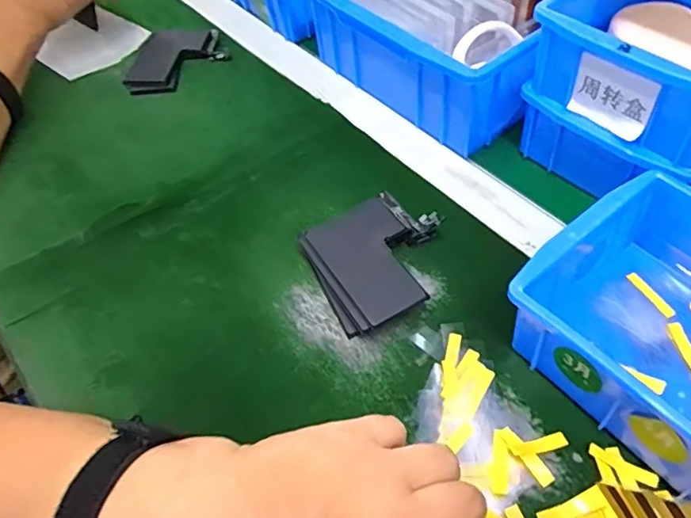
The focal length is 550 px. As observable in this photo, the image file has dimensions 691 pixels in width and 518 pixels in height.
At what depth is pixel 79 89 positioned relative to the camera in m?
0.551

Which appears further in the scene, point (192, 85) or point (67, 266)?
point (192, 85)

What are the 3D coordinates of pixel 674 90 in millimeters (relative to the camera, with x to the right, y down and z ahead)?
(186, -95, 299)

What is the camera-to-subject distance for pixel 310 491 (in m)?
0.198

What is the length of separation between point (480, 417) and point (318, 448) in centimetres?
12.1

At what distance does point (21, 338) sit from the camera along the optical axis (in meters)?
0.363

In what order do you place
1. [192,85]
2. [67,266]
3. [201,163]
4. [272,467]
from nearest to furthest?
[272,467]
[67,266]
[201,163]
[192,85]

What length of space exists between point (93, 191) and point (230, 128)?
0.122 metres

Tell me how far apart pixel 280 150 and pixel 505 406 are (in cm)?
27.1

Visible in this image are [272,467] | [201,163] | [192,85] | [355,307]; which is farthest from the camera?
[192,85]

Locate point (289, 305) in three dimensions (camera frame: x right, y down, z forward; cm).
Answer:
(-3.6, 3.0, 36.2)

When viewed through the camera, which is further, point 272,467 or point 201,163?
point 201,163

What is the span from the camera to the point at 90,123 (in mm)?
497

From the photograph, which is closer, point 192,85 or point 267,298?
point 267,298

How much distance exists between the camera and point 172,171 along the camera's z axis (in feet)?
1.477

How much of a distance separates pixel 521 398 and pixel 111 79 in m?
0.482

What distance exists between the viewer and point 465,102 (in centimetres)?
40.9

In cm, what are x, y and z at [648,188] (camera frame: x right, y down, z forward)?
(18.1, -4.2, 31.7)

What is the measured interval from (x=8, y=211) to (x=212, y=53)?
238 millimetres

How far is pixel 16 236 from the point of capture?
0.425m

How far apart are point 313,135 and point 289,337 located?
19.2 centimetres

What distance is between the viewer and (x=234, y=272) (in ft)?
1.262

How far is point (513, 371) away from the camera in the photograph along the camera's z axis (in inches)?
12.53
